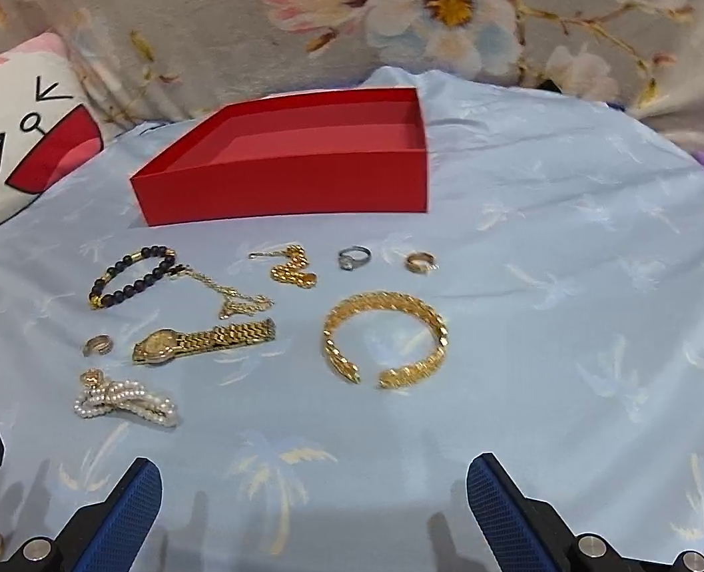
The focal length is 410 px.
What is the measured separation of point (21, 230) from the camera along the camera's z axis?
407 millimetres

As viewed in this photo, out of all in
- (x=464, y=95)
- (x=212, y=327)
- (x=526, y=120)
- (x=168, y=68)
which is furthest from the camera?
(x=168, y=68)

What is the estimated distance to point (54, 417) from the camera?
0.553 feet

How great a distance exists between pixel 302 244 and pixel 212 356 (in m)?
0.109

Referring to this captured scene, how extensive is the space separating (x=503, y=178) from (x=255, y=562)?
1.145ft

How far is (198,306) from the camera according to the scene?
0.232 m

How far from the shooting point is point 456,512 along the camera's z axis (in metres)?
0.125

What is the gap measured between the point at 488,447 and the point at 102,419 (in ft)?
0.585

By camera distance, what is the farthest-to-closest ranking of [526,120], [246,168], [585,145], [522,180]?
[526,120] > [585,145] > [522,180] > [246,168]

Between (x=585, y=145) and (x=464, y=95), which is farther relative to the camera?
(x=464, y=95)

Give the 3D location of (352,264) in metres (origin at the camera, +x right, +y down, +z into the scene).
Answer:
(0.000, -0.013, 0.253)

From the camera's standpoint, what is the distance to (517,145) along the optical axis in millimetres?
400

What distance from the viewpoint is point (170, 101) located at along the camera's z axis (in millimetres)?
624

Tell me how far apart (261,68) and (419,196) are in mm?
451

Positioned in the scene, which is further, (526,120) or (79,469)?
(526,120)

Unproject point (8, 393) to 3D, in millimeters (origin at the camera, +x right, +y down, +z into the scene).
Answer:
(-212, 58, 184)

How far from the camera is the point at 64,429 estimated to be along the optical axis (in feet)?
0.533

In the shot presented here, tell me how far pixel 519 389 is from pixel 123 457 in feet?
0.585

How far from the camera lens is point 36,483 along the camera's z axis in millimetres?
136

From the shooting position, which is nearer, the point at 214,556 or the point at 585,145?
the point at 214,556

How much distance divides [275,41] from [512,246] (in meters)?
0.508

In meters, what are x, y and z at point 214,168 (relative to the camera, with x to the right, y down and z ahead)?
(-0.102, -0.093, 0.296)

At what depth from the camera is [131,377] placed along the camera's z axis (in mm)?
189
